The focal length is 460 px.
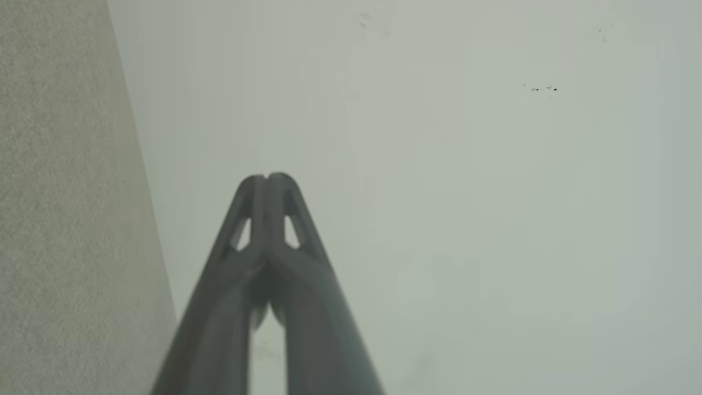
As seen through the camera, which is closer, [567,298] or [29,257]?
[29,257]

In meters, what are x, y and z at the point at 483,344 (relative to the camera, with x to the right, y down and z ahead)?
(0.269, 0.302, 1.019)

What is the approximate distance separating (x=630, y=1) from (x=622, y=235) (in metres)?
0.424

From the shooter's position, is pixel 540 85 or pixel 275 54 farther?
pixel 540 85

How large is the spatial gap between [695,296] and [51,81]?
42.33 inches

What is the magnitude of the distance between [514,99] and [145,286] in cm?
53.0

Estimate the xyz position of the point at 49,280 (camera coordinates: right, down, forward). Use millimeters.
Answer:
(-168, 47, 239)

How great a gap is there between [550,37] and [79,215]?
1.917ft

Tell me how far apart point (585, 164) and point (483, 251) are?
217 millimetres

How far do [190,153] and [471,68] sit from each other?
16.00 inches

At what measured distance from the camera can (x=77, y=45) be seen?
26.7 centimetres

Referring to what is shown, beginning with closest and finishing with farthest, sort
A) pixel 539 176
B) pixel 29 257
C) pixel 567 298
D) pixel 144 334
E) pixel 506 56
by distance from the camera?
pixel 29 257 < pixel 144 334 < pixel 506 56 < pixel 539 176 < pixel 567 298

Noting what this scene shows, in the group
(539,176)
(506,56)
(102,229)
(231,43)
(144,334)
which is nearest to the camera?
(102,229)

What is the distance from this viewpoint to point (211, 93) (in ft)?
1.928

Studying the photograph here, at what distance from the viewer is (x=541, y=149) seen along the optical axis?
28.37 inches

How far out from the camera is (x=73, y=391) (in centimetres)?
27.3

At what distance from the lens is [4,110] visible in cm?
19.4

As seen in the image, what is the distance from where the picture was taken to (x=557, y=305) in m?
0.962

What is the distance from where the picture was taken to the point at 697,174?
78.5cm

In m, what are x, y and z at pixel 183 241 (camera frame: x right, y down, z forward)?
(-0.281, 0.075, 0.749)

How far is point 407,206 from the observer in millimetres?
759

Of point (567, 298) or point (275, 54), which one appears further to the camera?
point (567, 298)

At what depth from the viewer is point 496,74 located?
0.632m
